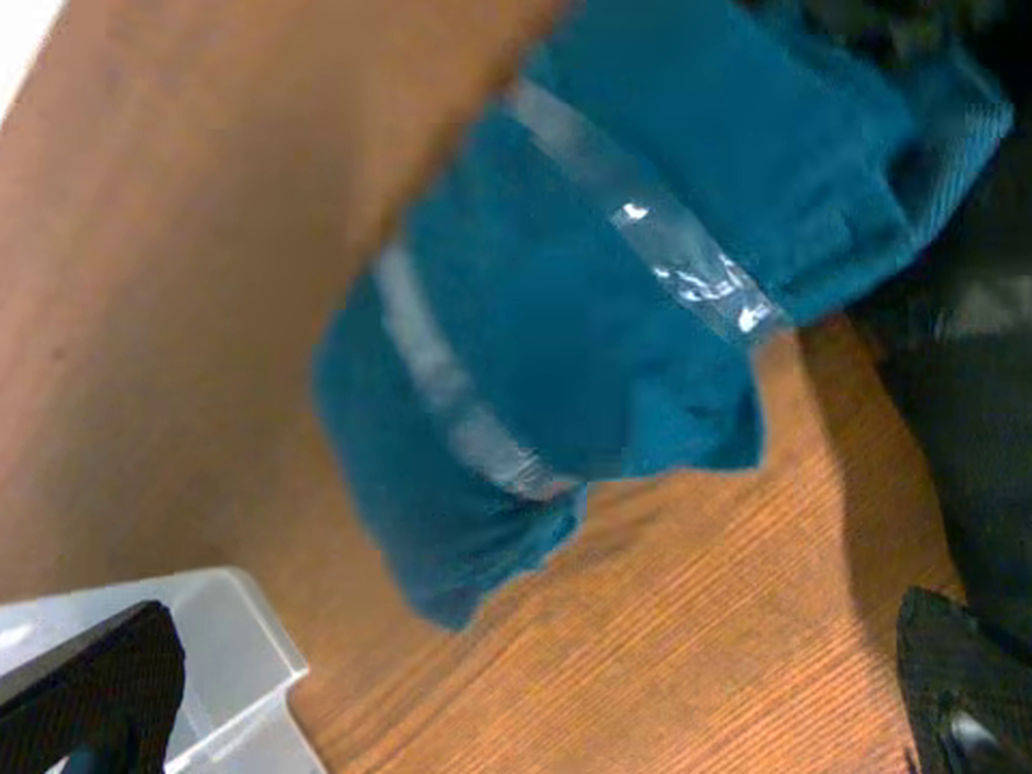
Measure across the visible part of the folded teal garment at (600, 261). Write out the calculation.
Actual size ≈ 12.0 cm
Opposite edges: (460, 153), (756, 383)
Apparent size = √((756 − 460)² + (383 − 153)²) = 375 px
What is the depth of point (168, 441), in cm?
35.9
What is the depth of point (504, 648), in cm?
28.2
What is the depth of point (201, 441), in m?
0.35
